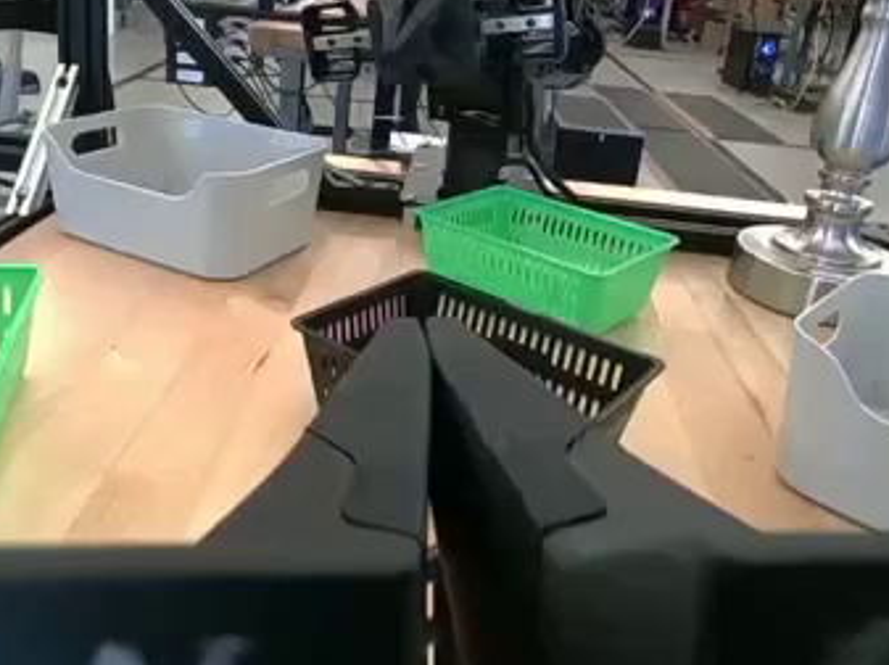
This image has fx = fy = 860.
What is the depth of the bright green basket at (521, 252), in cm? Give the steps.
Physical span ≈ 16.1 cm
Edge pixels: (423, 220), (651, 289)
Span in the image = √((651 − 423)² + (289 − 220)²) = 238 px
Depth = focal length × physical span / span in the image = 860 × 16.1 / 238 = 58.2 cm
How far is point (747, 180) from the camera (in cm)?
345.7
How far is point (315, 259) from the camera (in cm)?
66.2
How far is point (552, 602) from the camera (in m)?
0.06
